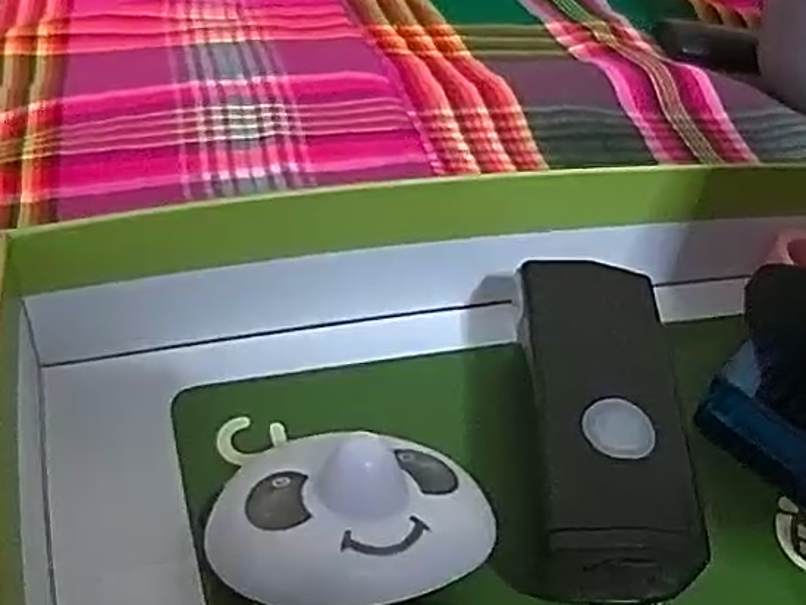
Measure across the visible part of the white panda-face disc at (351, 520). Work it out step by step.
Real span ≈ 4.4 cm
Edges: (206, 527), (492, 515)
Span in pixels = √((492 - 206)² + (527 - 515)²) = 286 px
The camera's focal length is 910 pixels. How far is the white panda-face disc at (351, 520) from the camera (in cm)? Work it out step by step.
Distance = focal length · real span / span in pixels = 910 · 4.4 / 286 = 14.0 cm
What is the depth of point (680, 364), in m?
0.189
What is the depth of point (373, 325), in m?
0.184
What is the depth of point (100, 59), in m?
0.248
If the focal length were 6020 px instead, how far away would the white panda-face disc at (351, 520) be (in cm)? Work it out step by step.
Distance = focal length · real span / span in pixels = 6020 · 4.4 / 286 = 92.6 cm
